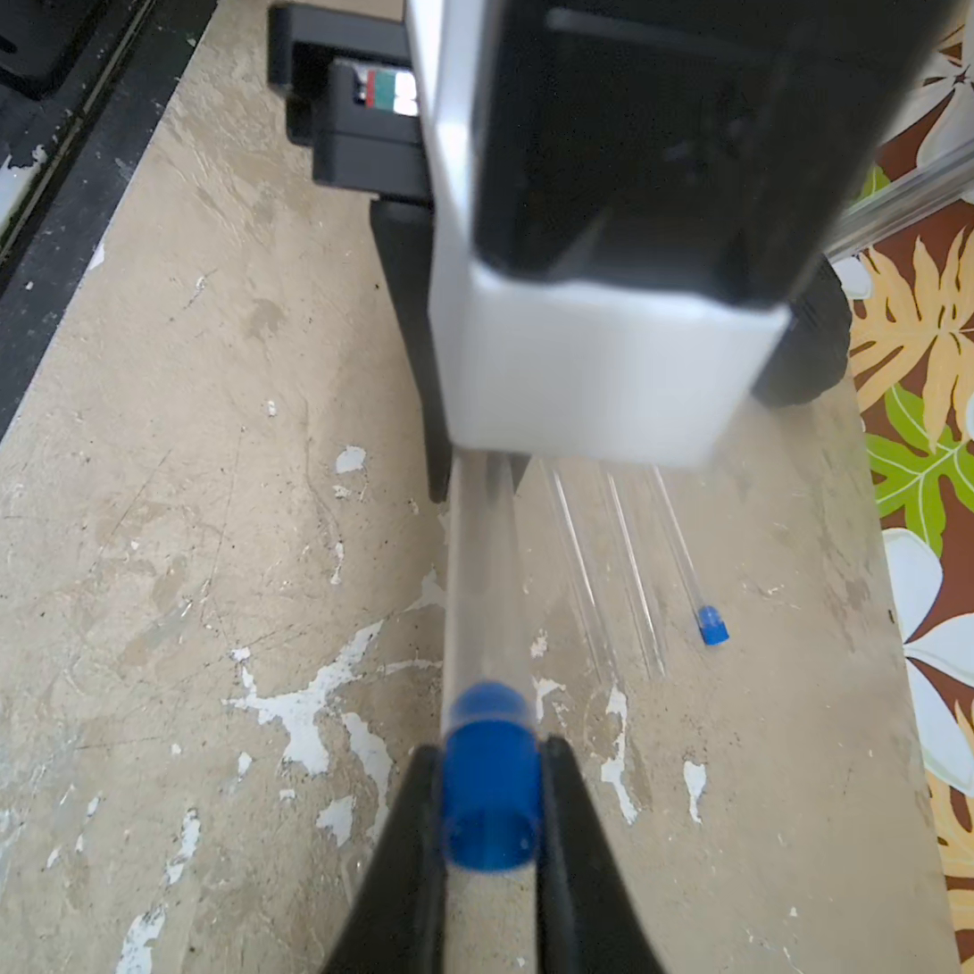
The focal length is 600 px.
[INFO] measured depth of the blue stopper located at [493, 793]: 8 centimetres
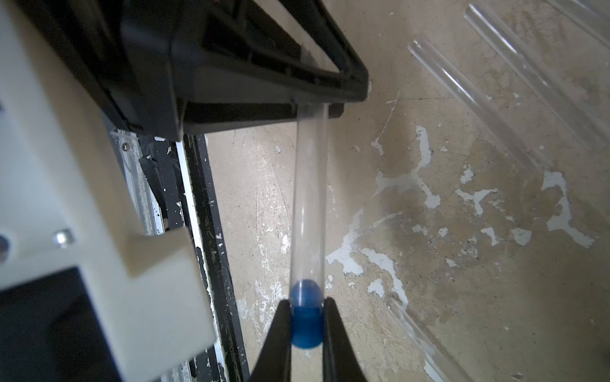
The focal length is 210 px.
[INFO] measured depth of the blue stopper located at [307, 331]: 8 centimetres
